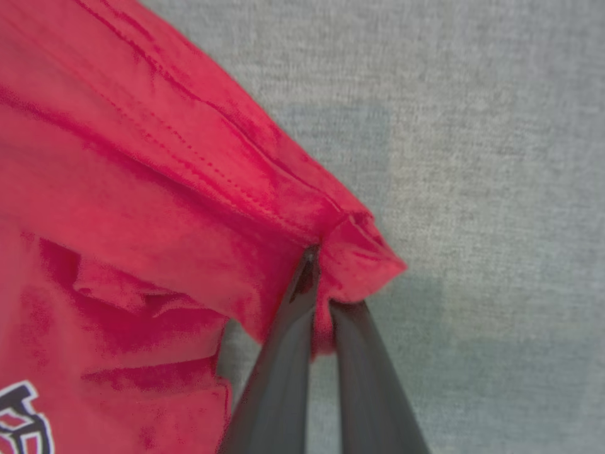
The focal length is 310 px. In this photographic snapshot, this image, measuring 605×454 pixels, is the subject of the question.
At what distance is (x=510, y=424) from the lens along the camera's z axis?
0.351ft

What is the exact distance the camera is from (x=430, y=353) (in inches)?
4.02

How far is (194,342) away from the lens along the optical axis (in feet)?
0.350

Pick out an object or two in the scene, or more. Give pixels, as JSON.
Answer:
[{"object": "red hem", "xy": [356, 252]}]

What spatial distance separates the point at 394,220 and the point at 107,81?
0.310ft

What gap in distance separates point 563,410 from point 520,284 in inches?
2.14

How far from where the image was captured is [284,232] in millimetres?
95

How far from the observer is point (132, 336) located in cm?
10.7

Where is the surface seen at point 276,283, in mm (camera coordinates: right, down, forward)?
(-8, 18, 99)

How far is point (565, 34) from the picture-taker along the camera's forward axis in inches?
3.11

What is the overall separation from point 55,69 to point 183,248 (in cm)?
6.5

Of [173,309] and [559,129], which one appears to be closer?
[559,129]

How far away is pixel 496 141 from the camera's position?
3.39 inches

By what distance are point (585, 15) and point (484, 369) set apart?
0.362 feet

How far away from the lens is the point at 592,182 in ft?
0.282

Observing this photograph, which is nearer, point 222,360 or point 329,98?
point 329,98

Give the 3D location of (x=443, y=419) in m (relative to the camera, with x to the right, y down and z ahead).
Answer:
(0.051, 0.069, 0.108)
